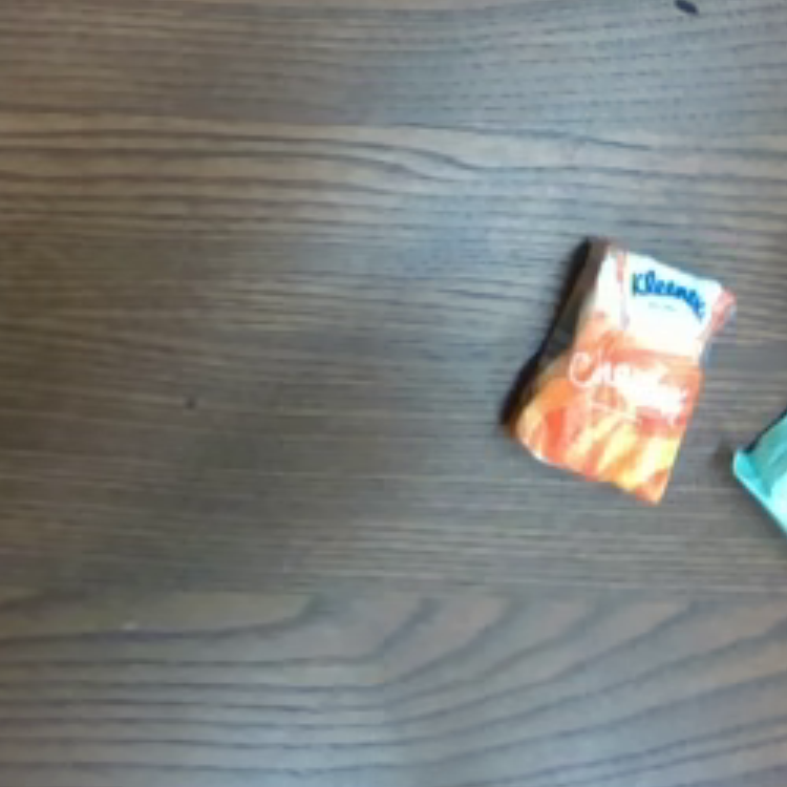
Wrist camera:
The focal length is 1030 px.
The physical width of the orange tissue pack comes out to 4.9 centimeters.
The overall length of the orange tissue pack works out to 7.1 centimeters.
